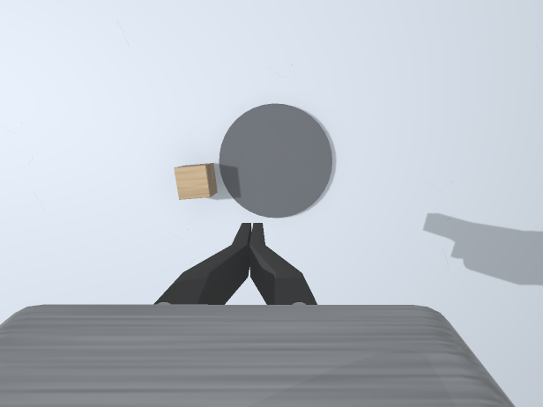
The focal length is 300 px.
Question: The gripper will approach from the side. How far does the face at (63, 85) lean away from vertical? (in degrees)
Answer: 90

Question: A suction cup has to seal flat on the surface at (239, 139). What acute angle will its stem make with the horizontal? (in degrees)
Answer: 90

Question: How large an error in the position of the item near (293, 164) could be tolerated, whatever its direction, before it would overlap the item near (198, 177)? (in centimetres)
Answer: 0.6

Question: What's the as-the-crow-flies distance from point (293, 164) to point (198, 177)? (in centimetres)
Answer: 8.4

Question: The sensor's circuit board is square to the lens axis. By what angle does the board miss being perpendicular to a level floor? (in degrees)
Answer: 78

